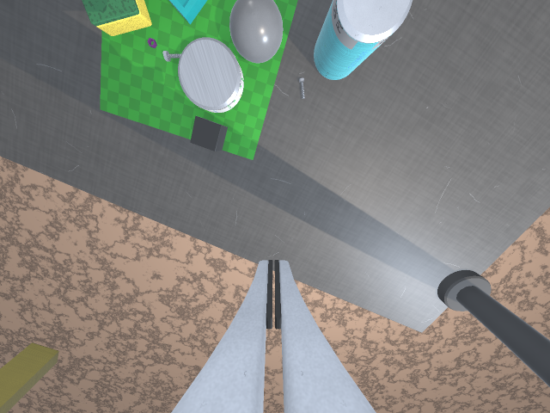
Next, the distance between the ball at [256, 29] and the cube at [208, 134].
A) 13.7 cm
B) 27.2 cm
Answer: A
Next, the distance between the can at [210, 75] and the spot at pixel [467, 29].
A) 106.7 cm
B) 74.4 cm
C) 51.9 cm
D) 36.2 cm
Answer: D
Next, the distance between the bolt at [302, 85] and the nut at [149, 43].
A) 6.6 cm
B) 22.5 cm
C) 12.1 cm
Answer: B
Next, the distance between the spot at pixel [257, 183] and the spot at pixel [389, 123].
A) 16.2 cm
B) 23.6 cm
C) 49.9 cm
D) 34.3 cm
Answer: B
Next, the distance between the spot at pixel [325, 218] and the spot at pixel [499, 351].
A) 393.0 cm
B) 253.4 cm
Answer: B
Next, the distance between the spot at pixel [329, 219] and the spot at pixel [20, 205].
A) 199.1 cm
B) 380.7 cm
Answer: A
